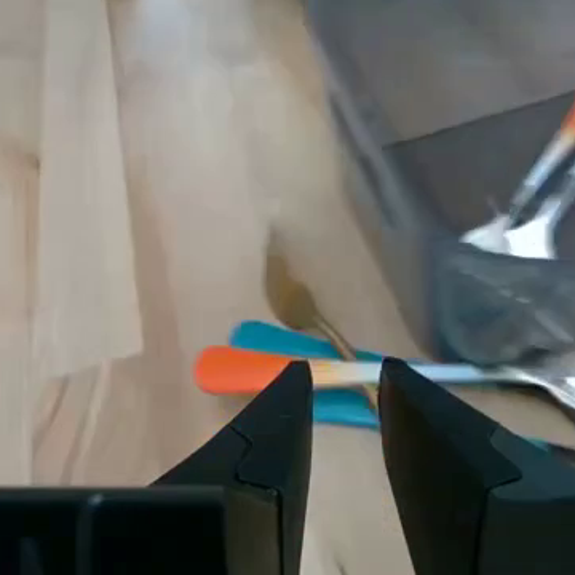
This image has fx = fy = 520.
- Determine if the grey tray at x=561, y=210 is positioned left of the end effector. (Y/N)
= N
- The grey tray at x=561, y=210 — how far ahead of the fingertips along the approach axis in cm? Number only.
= 12
